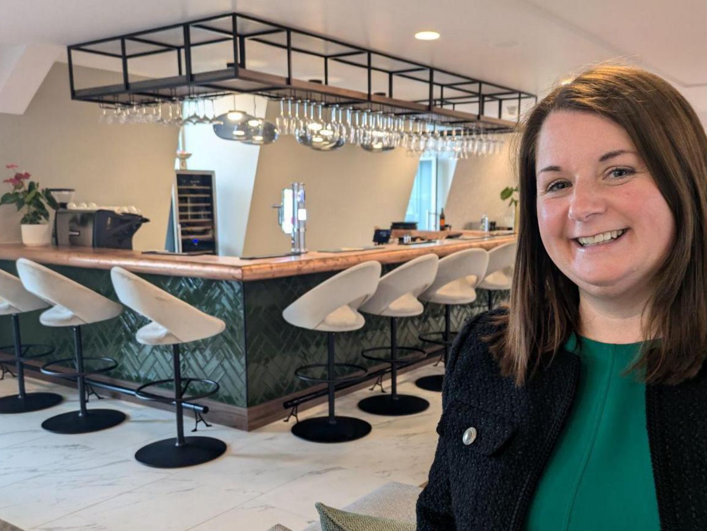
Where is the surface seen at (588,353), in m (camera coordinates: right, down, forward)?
(0.41, 0.15, 1.07)

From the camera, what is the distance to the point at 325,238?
9.64 meters

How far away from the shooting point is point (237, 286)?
4.02 m

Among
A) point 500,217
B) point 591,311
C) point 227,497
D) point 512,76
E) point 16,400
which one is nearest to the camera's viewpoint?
point 591,311

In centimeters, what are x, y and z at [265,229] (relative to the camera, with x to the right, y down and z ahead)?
(-123, -51, 884)

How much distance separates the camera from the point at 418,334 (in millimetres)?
5489

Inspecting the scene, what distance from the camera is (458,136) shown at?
6.84 metres

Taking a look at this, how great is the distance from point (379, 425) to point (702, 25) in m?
3.57

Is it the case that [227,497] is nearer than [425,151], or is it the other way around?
[227,497]

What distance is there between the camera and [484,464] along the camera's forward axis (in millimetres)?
1049

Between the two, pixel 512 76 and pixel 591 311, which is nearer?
pixel 591 311

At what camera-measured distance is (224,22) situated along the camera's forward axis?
4317 millimetres

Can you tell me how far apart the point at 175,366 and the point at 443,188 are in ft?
26.1

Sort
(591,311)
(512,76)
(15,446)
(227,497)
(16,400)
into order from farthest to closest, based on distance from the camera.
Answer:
(512,76)
(16,400)
(15,446)
(227,497)
(591,311)

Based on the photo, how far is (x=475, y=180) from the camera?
11.1m

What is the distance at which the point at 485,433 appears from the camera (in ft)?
3.49

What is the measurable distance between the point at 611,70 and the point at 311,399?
3.76 metres

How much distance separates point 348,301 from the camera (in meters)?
3.77

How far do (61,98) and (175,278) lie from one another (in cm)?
295

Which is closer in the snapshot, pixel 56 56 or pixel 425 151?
pixel 56 56

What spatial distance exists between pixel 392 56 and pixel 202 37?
64.5 inches

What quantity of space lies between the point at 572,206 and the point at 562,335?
0.25 meters

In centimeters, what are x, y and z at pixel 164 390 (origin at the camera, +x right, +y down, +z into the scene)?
(-135, 90, 458)
